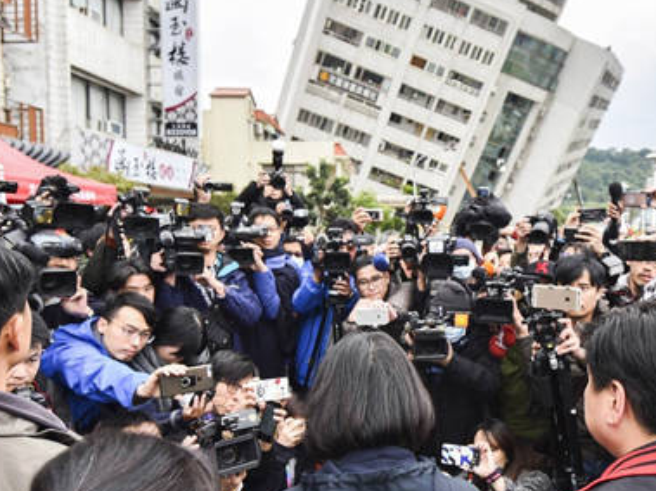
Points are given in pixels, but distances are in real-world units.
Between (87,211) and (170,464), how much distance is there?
10.0ft

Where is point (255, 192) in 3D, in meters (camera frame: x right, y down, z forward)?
(-0.60, -0.44, 6.25)

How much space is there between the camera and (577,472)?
307cm

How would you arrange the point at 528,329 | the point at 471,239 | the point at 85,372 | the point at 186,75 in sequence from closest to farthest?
1. the point at 85,372
2. the point at 528,329
3. the point at 471,239
4. the point at 186,75

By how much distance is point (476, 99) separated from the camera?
48.7 metres

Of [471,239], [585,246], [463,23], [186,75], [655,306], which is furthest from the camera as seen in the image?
[463,23]

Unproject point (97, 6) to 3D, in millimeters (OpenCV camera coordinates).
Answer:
(-5619, -5935, 19213)

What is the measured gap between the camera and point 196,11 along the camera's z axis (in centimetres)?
1838

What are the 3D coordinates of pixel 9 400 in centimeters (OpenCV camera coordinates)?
(-79, 40, 188)

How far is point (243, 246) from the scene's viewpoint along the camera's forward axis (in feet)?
15.0

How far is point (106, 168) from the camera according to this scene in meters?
15.8

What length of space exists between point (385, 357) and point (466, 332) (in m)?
2.07

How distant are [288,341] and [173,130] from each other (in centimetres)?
1425

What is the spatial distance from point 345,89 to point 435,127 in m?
6.87

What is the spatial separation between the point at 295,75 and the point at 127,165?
37.5 metres

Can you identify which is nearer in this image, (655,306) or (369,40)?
(655,306)

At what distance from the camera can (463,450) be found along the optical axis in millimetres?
2530

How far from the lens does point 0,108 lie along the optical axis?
15.2 meters

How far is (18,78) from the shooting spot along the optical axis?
1688cm

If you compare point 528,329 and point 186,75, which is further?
point 186,75

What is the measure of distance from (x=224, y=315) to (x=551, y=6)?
56.6m

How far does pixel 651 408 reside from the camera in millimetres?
1657

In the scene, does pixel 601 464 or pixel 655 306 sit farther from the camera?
pixel 601 464
